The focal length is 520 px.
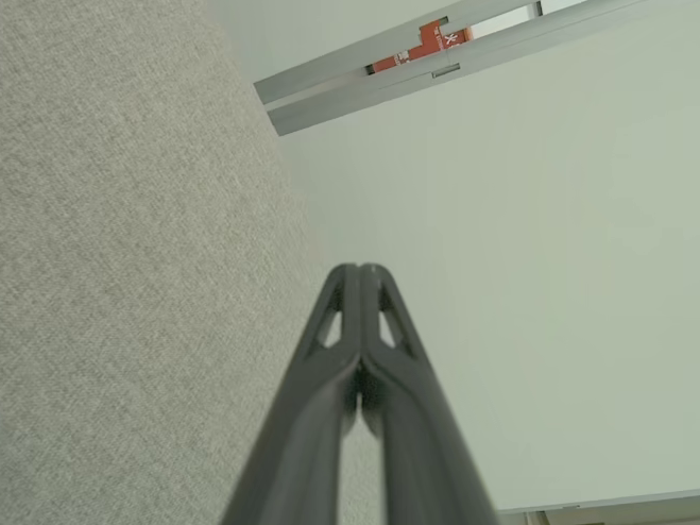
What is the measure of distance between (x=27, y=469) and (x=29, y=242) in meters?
0.069

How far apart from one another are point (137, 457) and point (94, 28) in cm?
17.5

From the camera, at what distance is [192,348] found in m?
0.224

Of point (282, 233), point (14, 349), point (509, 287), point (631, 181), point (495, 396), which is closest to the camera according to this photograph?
point (14, 349)

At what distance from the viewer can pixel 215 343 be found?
24.1 centimetres

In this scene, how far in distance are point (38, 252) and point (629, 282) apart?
778 mm

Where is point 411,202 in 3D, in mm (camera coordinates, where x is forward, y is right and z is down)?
(730, 87, -85)

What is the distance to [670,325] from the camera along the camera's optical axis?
2.578 ft

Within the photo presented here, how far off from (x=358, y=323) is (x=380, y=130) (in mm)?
624

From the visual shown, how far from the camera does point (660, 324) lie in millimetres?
789

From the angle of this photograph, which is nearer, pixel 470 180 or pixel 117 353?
pixel 117 353

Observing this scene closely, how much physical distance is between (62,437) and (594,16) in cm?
63.8

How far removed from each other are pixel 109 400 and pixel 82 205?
0.071m

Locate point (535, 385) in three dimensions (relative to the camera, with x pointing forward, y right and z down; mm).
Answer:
(890, 318, 210)

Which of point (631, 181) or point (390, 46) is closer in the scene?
point (390, 46)

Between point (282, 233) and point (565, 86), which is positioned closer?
point (282, 233)

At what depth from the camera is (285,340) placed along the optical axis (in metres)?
0.305

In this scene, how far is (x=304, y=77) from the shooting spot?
2.125 ft

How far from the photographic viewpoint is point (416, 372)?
0.075 m

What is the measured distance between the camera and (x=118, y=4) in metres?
0.233

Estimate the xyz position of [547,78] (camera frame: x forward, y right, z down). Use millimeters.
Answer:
(615, 237, -221)

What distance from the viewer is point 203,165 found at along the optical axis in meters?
0.265

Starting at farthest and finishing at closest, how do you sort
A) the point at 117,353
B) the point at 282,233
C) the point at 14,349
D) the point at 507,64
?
the point at 507,64, the point at 282,233, the point at 117,353, the point at 14,349
